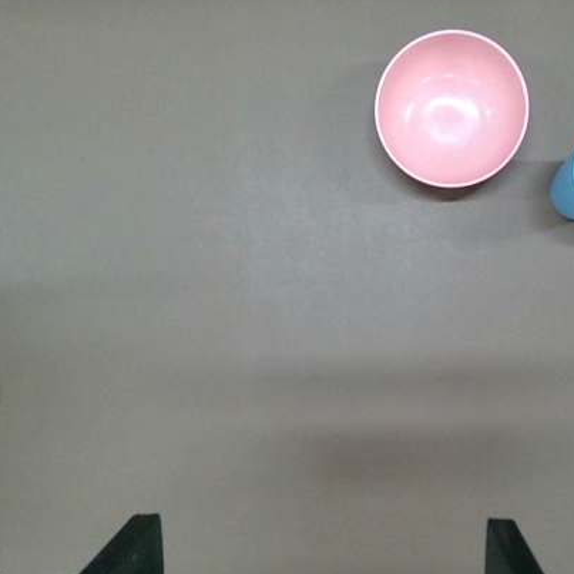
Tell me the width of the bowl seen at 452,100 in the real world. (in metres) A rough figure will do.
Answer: 0.14 metres.
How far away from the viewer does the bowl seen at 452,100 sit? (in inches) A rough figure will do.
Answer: 21 inches.
